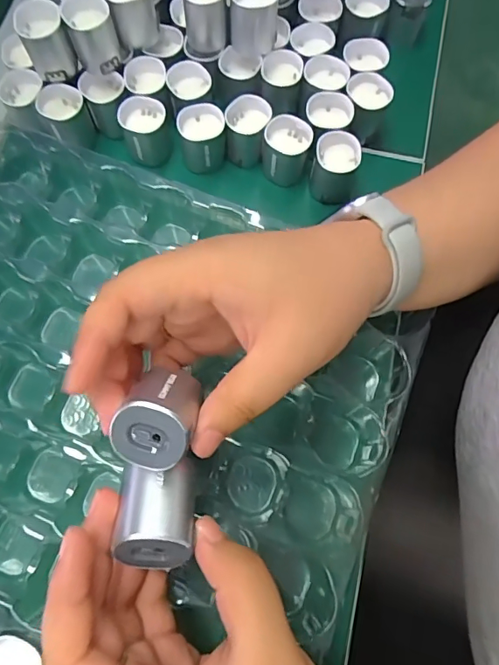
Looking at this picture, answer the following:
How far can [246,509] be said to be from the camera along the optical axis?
0.28m

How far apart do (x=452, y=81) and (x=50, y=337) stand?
1.33 m

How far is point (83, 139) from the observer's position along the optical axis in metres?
0.33

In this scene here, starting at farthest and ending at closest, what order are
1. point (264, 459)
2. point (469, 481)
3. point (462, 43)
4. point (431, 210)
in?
point (462, 43), point (264, 459), point (431, 210), point (469, 481)

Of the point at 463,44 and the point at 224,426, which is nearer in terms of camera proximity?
the point at 224,426

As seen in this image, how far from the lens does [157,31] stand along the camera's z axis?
1.085 ft

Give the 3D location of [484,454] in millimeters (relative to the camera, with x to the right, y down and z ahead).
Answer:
(97, 51, 205)

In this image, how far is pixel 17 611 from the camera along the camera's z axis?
232 mm

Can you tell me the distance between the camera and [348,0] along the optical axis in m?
0.35

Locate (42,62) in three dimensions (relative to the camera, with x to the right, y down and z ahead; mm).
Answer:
(-131, -170, 304)

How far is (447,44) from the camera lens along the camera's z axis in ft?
4.04

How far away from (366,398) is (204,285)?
15.0cm

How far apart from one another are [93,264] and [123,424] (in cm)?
17.6

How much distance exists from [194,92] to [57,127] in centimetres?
9.5

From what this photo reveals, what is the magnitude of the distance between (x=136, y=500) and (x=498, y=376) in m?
0.15

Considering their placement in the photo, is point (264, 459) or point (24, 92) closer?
point (264, 459)

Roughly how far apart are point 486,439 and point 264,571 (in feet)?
0.35

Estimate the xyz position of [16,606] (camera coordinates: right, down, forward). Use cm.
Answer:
(-11.3, 13.3, 23.2)

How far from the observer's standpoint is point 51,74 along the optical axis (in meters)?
0.31

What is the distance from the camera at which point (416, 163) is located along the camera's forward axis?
0.35m

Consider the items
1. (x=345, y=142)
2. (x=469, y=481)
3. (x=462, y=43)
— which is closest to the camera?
(x=469, y=481)

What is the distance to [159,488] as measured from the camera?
190mm

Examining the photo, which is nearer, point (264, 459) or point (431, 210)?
point (431, 210)
